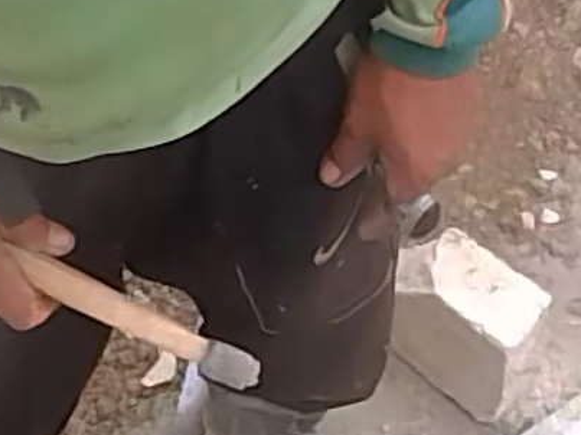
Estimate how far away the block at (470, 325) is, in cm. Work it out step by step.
Edge pixels: (398, 264), (526, 356)
Physical size ≈ 20.6 cm
Size in the image = √((526 - 398)² + (356 - 264)²) = 158 px
Focal length ≈ 910 px
Distance = focal length × physical size / size in the image = 910 × 20.6 / 158 = 118.6 cm
